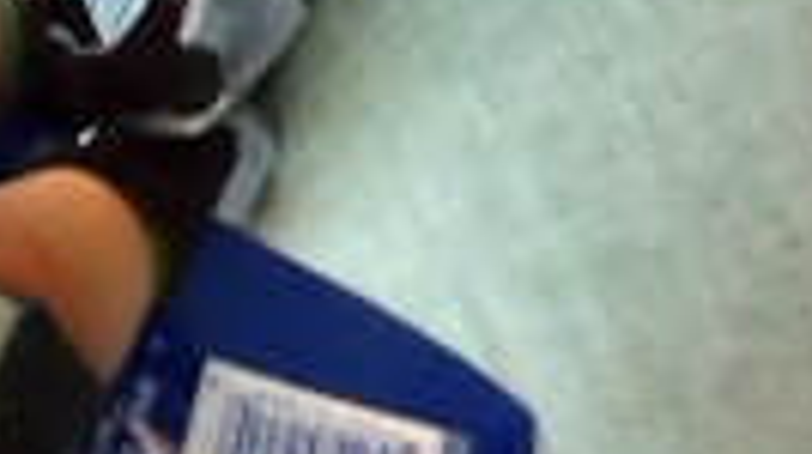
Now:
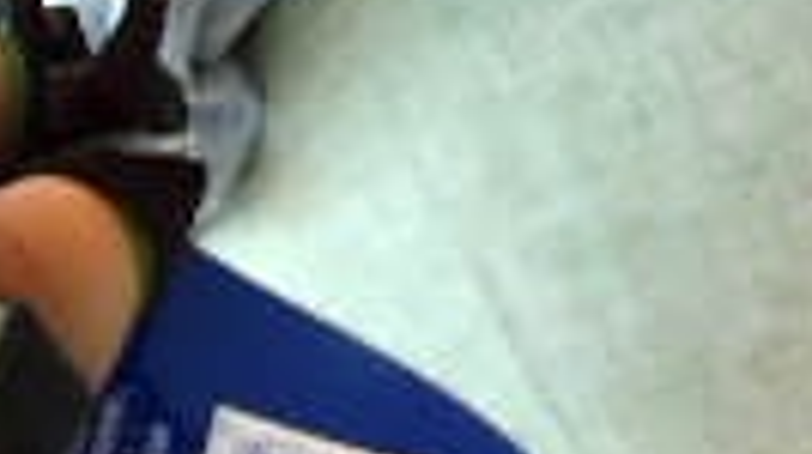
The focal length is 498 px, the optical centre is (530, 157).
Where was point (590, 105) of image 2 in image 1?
[563, 147]
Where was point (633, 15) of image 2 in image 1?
[599, 63]
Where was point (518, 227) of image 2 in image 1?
[501, 260]
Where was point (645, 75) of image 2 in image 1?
[611, 117]
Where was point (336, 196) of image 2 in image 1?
[341, 234]
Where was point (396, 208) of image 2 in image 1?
[394, 245]
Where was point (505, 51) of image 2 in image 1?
[489, 99]
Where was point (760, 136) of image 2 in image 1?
[718, 169]
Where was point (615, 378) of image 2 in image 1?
[593, 406]
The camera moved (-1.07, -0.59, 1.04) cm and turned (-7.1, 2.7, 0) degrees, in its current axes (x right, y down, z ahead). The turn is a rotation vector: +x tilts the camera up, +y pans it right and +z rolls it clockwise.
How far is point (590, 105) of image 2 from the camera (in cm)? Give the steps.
Same point in image 1: (563, 147)
Lens distortion: small
With the camera's turn undone = (563, 147) rotated by (7.1, -2.7, 0) degrees = (540, 85)
Parallax in x = 540 − 590 = -50 px
Pixels from centre = 540 − 530 = 10 px
Depth = (focal length × move right − pixels from centre × move ahead) / parallax = (498 × (-1.07) − 10 × 1.04) / (-50) = (-532.86 − 10.4) / (-50) = -543.26 / (-50) = 10.9 cm
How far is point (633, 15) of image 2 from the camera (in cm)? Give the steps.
Same point in image 1: (599, 63)
Lens distortion: small
With the camera's turn undone = (599, 63) rotated by (7.1, -2.7, 0) degrees = (577, -2)
Parallax in x = 577 − 633 = -56 px
Pixels from centre = 577 − 530 = 47 px
Depth = (focal length × move right − pixels from centre × move ahead) / parallax = (498 × (-1.07) − 47 × 1.04) / (-56) = (-532.86 − 48.88) / (-56) = -581.74 / (-56) = 10.4 cm
